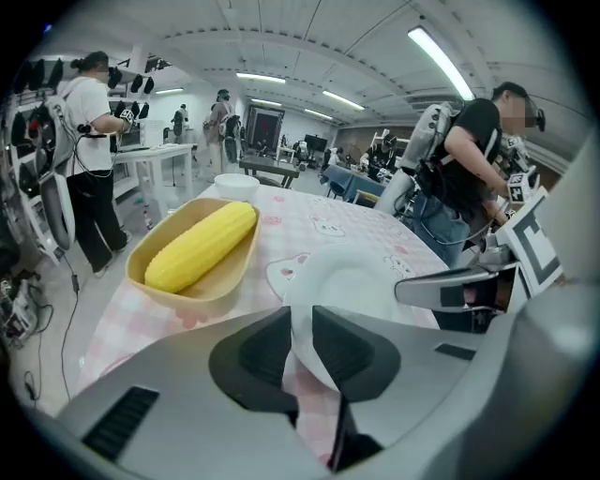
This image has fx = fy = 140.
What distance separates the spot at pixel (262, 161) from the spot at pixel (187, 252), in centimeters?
About 169.1 centimeters.

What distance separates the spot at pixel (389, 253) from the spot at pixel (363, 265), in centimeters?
About 21.7 centimeters.

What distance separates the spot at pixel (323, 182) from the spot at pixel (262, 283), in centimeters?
About 255.4 centimeters.

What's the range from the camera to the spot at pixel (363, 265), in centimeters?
About 14.4 centimeters.

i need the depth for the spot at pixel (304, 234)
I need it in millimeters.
About 275 millimeters.

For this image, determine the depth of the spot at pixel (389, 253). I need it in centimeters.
About 30.6 centimeters.

